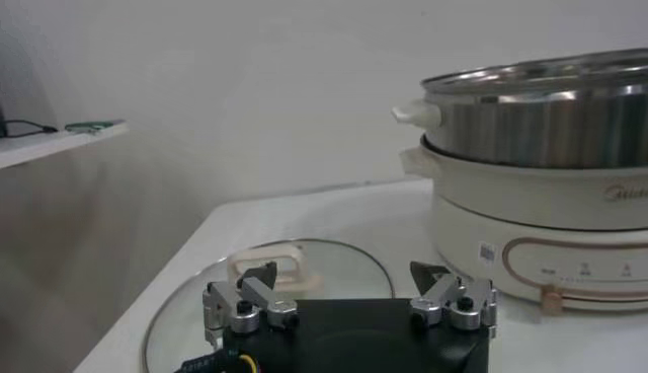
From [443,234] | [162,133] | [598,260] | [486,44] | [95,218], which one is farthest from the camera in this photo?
[95,218]

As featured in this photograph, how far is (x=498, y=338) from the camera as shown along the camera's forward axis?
1.005ft

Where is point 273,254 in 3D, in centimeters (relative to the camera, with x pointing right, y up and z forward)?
(-5.9, -7.2, 36.6)

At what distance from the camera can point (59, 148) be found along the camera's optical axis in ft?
1.55

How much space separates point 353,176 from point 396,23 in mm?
311

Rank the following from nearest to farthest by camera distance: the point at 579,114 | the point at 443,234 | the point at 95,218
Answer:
the point at 579,114 < the point at 443,234 < the point at 95,218

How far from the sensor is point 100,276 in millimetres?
833

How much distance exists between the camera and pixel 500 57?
2.078 ft

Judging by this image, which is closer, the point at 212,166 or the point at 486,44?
the point at 486,44

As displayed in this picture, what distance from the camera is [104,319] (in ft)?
2.89

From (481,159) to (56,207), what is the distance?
0.91 metres

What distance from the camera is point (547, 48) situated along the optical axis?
24.54 inches

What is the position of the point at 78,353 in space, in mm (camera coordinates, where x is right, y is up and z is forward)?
(-700, -459, 925)

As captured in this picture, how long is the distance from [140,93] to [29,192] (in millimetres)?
371

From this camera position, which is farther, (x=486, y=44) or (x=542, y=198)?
(x=486, y=44)

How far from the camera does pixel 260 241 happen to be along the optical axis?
0.55 metres

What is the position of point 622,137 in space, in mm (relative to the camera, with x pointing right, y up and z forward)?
(219, 39, 244)

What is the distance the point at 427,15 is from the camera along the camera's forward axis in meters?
0.61

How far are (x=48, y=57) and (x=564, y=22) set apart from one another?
999 millimetres

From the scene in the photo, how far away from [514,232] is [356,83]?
0.45 metres

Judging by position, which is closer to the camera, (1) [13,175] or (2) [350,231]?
(2) [350,231]

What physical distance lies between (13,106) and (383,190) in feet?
2.61

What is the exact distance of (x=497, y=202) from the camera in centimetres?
31.4
